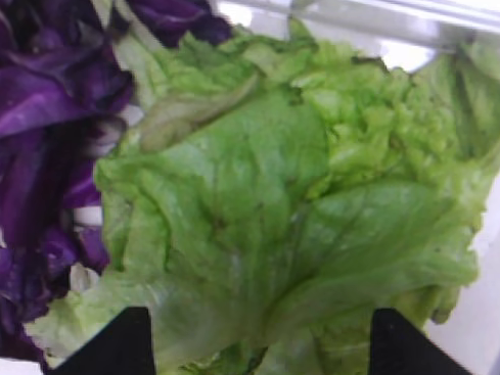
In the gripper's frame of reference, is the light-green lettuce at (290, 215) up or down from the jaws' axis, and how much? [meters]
0.028 metres up
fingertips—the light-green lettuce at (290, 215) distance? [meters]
~0.033 metres
